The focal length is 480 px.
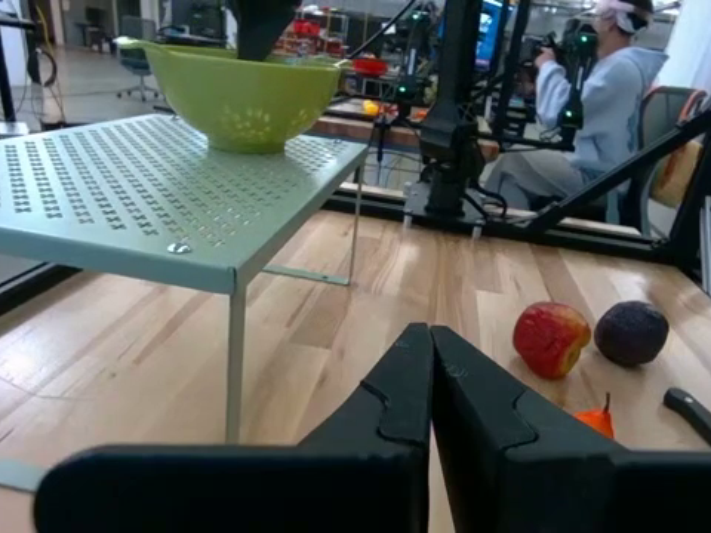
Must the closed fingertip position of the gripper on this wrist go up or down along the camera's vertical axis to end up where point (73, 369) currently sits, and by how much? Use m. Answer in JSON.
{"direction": "down", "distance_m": 0.055}

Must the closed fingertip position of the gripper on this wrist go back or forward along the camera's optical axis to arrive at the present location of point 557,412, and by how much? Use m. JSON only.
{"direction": "back", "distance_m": 0.043}

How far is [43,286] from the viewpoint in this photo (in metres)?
0.456

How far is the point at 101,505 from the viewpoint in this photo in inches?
1.43

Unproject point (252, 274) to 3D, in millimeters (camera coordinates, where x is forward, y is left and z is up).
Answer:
(214, 45, -4)

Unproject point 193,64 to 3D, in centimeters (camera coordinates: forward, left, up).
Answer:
(31.7, 10.5, 13.1)

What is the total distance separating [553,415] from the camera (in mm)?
64

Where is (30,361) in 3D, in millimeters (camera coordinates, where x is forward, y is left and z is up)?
(363, 239, -70)

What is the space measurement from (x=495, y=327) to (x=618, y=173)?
0.339m

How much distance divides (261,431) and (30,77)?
4261 millimetres

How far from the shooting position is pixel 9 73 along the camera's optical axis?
3564 mm

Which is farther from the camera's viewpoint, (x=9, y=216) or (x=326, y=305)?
(x=326, y=305)

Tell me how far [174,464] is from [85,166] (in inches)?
12.55

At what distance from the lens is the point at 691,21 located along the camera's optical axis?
2723mm

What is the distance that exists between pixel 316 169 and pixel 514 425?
0.315m

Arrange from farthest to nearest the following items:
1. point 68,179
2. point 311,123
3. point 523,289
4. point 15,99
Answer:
point 15,99 → point 523,289 → point 311,123 → point 68,179

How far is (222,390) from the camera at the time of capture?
35.5 centimetres

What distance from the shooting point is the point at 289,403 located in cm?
34.8

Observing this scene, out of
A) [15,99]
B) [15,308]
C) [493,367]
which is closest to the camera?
[493,367]

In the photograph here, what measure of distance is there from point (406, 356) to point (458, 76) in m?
0.646

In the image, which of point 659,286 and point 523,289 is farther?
point 659,286

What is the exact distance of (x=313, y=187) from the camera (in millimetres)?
316

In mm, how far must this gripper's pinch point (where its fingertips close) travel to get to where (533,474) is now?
61

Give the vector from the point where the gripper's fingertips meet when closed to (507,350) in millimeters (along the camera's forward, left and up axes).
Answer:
(332, -126, -58)

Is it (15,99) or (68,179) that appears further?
(15,99)

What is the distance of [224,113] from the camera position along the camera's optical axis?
0.340 metres

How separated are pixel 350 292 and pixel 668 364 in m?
0.324
